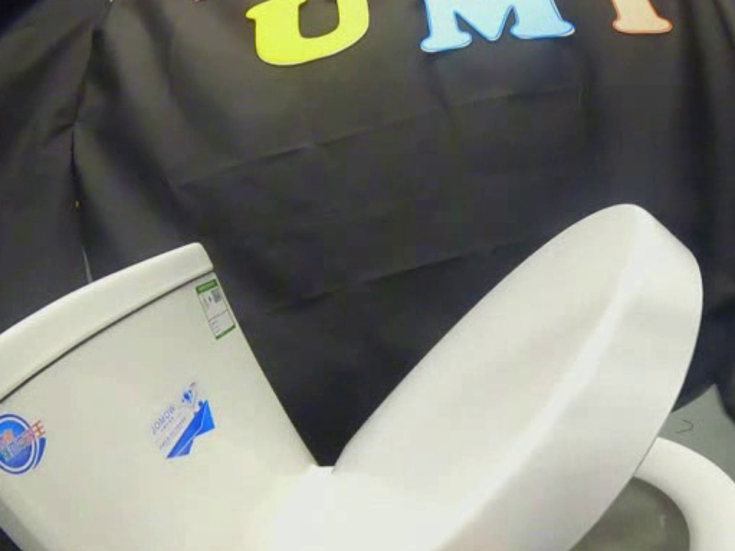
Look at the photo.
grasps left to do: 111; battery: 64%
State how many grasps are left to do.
111 grasps

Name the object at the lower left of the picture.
It is the white tank of a toilet.

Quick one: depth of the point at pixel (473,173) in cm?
98.4 cm

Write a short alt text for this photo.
A white toilet with stickers on its tank stands in front of a black cloth with colourful letters.

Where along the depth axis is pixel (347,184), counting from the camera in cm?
102.3 cm

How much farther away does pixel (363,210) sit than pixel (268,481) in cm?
61.9 cm

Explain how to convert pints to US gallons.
Divide the number of US pints by 8 to get US gallons.

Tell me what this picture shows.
The picture shows a glossy white toilet seen at a tilt, with a dark fabric backdrop behind it and parts of bright cut-out letters along the top.

